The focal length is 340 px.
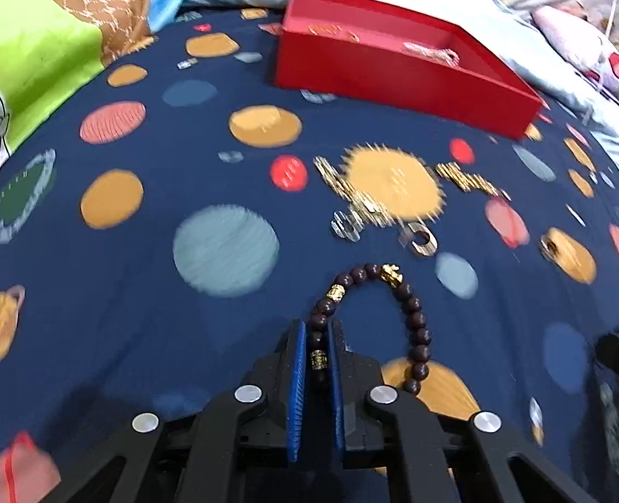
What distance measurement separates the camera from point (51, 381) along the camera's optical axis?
96 mm

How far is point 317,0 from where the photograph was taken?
355mm

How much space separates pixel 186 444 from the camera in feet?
0.196

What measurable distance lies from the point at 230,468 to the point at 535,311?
0.178 metres

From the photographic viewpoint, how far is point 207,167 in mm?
175

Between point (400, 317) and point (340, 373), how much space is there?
67 millimetres

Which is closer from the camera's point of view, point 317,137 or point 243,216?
point 243,216

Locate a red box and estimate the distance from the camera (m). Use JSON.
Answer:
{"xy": [403, 76], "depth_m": 0.227}

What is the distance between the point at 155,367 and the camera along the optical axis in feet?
0.365

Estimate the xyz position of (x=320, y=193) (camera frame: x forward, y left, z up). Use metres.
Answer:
(0.178, -0.006, 0.031)

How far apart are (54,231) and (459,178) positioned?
248mm

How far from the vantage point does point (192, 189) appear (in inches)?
6.48

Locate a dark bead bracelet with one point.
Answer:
[411,311]

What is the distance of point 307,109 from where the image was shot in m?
0.226

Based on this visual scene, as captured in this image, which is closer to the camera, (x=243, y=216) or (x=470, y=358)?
(x=470, y=358)

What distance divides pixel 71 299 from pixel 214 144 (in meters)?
0.120

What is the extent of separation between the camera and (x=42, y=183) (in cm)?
14.9

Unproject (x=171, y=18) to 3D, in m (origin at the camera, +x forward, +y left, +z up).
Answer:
(0.337, 0.183, 0.304)

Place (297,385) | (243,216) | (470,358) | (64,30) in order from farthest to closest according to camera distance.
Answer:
(64,30), (243,216), (470,358), (297,385)
